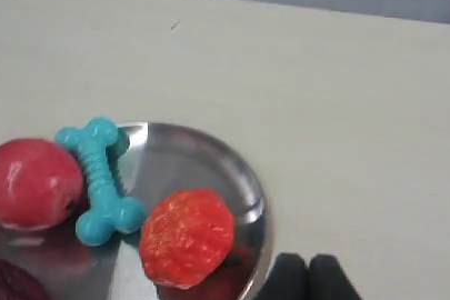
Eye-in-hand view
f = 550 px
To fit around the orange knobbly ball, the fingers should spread 0.081m.
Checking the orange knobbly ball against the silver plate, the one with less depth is the orange knobbly ball.
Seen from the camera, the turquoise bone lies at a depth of 0.498m.
